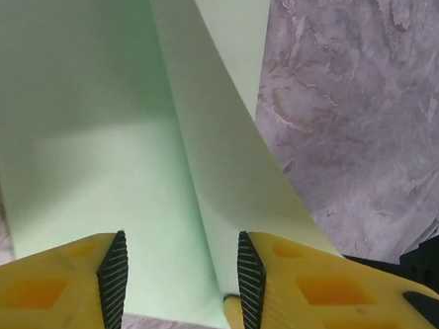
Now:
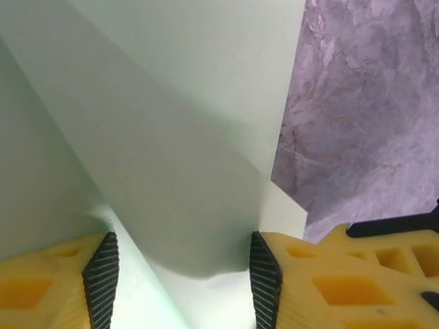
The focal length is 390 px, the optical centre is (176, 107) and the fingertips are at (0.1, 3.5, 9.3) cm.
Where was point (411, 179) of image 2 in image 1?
[383, 159]
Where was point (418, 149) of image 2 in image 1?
[387, 130]
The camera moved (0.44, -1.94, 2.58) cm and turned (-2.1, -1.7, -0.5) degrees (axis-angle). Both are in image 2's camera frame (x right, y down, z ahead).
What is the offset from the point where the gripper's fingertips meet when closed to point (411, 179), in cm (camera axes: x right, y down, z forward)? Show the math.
Same point in image 1: (383, 159)
Lens distortion: small
Corrected for the turn = (383, 159) rotated by (2.1, 1.7, 0.5) degrees = (397, 147)
Parallax in y = 147 - 179 = -32 px
Pixels from centre = 147 - 107 = 40 px
Depth = (focal length * move down - pixels from centre * move ahead) / parallax = (390 * (-1.94) - 40 * 2.58) / (-32) = (-756.6 - 103.2) / (-32) = -859.8 / (-32) = 26.9 cm
Right of the camera: about 16.4 cm
Down from the camera: about 5.0 cm
From the fingertips = (right, down, depth) - fingertips = (16.4, 5.0, 26.9) - (0.1, 3.5, 9.3) = (16.3, 1.5, 17.6) cm
Between the fingers? no
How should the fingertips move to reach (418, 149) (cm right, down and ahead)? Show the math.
Same point in image 1: (387, 130)
Lens distortion: small
Corrected for the turn = (387, 130) rotated by (2.1, 1.7, 0.5) degrees = (402, 118)
Parallax in y = 118 - 149 = -31 px
Pixels from centre = 118 - 107 = 11 px
Depth = (focal length * move down - pixels from centre * move ahead) / parallax = (390 * (-1.94) - 11 * 2.58) / (-31) = (-756.6 - 28.38) / (-31) = -784.98 / (-31) = 25.3 cm
Right of the camera: about 15.9 cm
Down from the camera: about 2.8 cm
From the fingertips = (right, down, depth) - fingertips = (15.9, 2.8, 25.3) - (0.1, 3.5, 9.3) = (15.8, -0.7, 16.0) cm
Between the fingers? no
